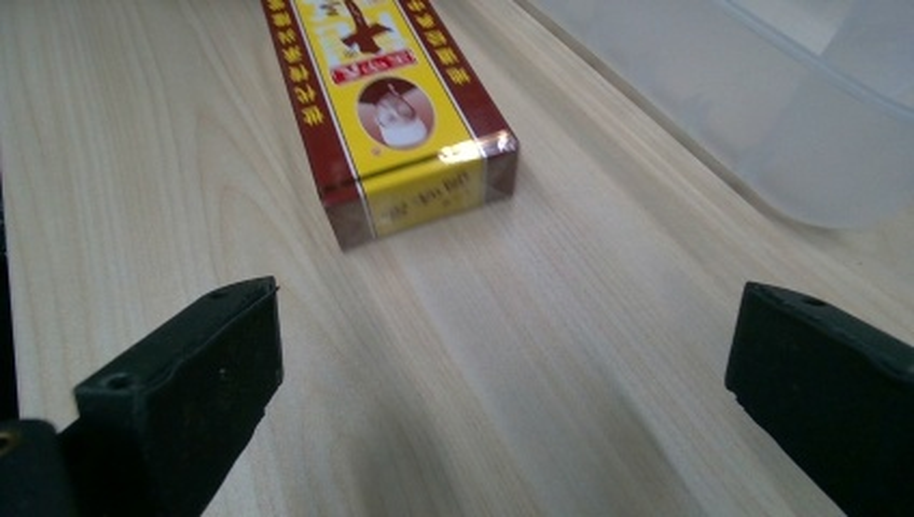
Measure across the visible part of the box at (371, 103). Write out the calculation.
Real size ≈ 5.6 cm
Edge pixels: (297, 126), (472, 72)
Apparent size = √((472 - 297)² + (126 - 72)²) = 183 px
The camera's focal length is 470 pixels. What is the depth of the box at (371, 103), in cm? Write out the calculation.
Distance = focal length · real size / apparent size = 470 · 5.6 / 183 = 14.4 cm
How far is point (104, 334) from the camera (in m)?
0.135
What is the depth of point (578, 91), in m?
0.179
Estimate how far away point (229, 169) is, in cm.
16.5
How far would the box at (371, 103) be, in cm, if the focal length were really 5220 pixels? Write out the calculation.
Distance = focal length · real size / apparent size = 5220 · 5.6 / 183 = 159.7 cm
